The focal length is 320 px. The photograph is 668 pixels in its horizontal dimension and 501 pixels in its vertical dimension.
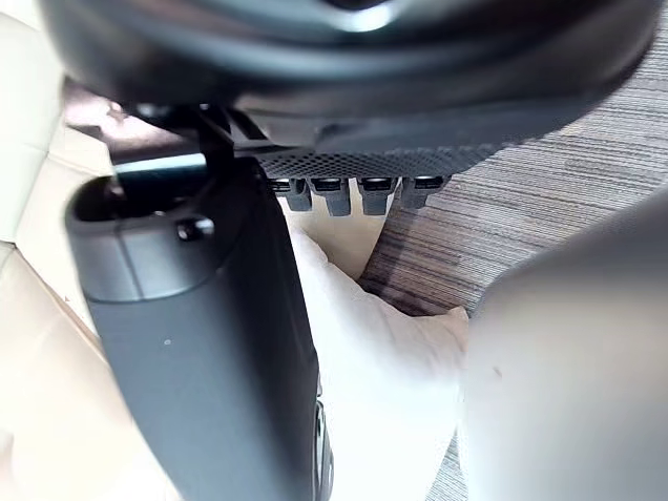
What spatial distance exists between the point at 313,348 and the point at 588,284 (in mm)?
63

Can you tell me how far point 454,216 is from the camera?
61.1 cm

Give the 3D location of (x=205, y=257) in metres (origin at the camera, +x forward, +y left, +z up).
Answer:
(0.049, 0.020, -0.001)

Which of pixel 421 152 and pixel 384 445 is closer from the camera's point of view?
pixel 421 152

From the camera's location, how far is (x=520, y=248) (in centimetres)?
54.9

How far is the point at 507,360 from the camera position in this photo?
0.208 feet

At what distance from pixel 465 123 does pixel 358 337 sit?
0.312 metres

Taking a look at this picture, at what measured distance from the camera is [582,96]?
2.01 inches

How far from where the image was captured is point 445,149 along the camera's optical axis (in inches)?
2.65

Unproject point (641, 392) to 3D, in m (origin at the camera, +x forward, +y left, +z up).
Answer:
(0.048, -0.049, -0.023)

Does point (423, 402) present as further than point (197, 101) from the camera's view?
Yes

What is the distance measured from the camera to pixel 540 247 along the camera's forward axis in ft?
1.760

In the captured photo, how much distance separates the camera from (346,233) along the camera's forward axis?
1.639ft

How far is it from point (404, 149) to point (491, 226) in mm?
584

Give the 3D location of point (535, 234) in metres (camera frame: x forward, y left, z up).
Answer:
(0.545, -0.354, 0.028)

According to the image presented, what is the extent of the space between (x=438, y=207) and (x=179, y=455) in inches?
24.79

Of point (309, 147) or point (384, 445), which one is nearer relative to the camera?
point (309, 147)

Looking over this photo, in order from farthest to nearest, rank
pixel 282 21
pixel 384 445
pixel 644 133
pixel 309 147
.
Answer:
pixel 644 133 → pixel 384 445 → pixel 309 147 → pixel 282 21

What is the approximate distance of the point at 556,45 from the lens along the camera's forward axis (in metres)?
0.044

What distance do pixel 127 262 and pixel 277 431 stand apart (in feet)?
0.135

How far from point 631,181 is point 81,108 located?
0.699m

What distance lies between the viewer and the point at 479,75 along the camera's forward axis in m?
0.046

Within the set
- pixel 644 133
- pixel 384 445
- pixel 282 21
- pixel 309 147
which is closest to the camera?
pixel 282 21
